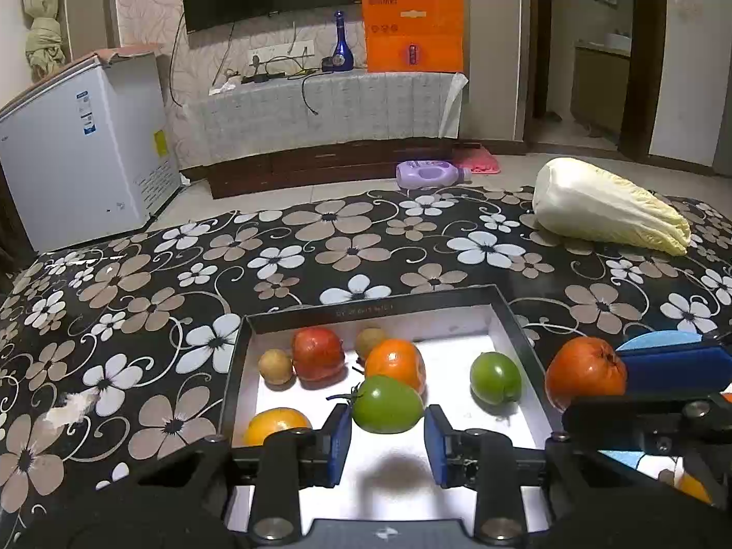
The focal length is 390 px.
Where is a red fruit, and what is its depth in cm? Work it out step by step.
Position in the image: (316, 354)
Opposite edges: (315, 326), (320, 380)
Size in pixels = sqrt((320 - 315)**2 + (380 - 326)**2) = 54 px
True size ~ 3.4 cm
Depth = focal length * true size / size in pixels = 390 * 3.4 / 54 = 24.6 cm
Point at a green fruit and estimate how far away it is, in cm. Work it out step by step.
Position in the image: (494, 377)
Opposite edges: (496, 351), (496, 407)
Size in pixels = 407 - 351 = 56 px
True size ~ 3.3 cm
Depth = focal length * true size / size in pixels = 390 * 3.3 / 56 = 23.0 cm
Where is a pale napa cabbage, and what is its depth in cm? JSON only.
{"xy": [607, 211], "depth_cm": 33.6}
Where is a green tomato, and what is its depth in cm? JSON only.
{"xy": [387, 407], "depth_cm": 15.2}
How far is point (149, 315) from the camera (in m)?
0.314
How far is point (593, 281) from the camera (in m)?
0.328
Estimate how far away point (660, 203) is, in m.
0.342
